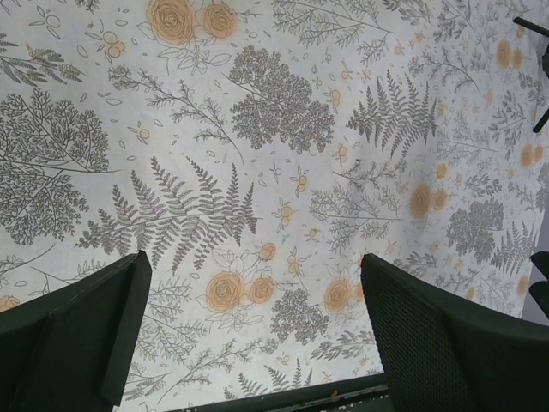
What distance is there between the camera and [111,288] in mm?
108

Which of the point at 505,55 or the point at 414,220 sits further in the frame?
the point at 505,55

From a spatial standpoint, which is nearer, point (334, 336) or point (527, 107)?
point (334, 336)

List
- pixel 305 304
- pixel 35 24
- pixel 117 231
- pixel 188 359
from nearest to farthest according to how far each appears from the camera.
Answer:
pixel 35 24, pixel 117 231, pixel 188 359, pixel 305 304

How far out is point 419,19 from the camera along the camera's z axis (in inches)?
17.43

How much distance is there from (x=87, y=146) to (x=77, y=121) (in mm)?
19

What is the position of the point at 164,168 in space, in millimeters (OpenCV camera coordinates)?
(-91, -30, 299)

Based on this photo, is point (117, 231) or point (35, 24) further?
point (117, 231)

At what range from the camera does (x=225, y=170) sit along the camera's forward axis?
12.97 inches

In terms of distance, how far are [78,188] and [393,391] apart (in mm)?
247

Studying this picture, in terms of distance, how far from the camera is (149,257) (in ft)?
0.99

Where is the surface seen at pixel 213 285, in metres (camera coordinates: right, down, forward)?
(-0.057, 0.074, 0.338)

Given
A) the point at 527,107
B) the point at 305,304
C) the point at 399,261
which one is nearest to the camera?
the point at 305,304

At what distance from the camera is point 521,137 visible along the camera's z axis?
61.5 cm

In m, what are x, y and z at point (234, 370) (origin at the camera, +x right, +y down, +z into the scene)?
(-0.040, 0.164, 0.364)

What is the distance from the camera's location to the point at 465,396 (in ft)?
0.25

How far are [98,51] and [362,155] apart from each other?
28.3cm

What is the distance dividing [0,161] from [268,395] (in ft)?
1.09

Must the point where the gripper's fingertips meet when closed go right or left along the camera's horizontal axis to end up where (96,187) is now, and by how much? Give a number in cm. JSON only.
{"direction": "left", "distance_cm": 12.6}

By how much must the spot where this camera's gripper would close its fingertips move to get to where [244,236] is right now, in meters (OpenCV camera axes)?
(-0.020, 0.009, 0.201)

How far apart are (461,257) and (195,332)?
423 millimetres

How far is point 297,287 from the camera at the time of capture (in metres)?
0.40

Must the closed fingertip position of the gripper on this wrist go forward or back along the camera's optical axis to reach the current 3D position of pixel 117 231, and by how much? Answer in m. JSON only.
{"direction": "forward", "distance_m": 0.137}

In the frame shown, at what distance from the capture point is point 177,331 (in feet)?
1.06

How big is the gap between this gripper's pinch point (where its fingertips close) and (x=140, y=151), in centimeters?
18.1

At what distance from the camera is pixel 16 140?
0.24 metres

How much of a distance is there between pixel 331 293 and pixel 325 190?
120 mm
